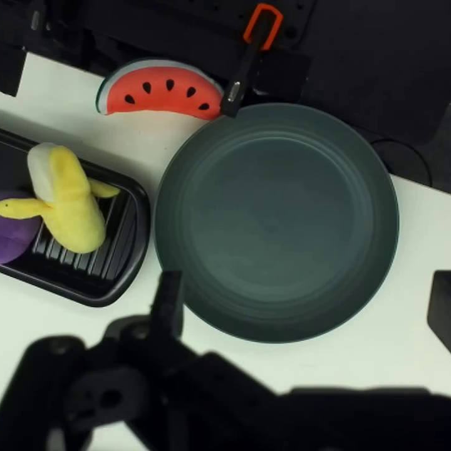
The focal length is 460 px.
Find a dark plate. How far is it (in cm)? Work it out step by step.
Position in the image: (276, 208)
Endpoints: (212, 122), (342, 322)
Apparent span = √((342 - 212)² + (322 - 122)²) = 239 px
True span ≈ 25.2 cm
Depth = focal length · true span / apparent span = 460 · 25.2 / 239 = 48.5 cm
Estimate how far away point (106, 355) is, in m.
0.11
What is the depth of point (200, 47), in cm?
47.0
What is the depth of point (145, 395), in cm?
11.4
